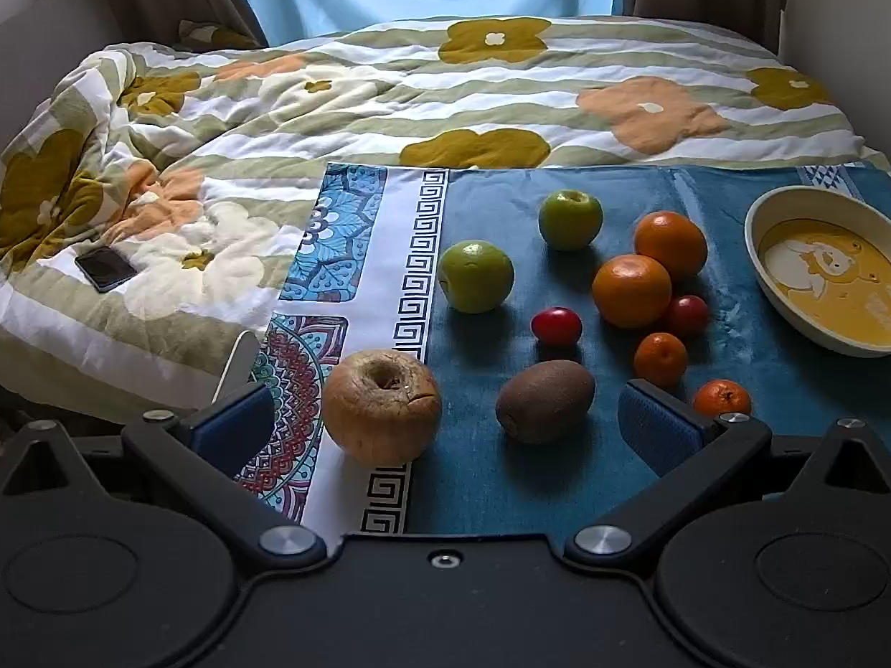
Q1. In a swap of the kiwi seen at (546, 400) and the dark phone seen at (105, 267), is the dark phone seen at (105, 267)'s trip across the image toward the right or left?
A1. right

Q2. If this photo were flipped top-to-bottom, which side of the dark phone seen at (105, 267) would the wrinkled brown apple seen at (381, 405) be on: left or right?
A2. right

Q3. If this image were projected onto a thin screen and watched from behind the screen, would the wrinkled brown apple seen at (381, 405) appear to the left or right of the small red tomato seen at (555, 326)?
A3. right

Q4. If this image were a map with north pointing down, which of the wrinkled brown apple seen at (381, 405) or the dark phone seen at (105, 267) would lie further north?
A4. the wrinkled brown apple

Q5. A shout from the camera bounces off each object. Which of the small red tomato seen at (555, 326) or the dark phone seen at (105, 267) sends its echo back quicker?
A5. the small red tomato

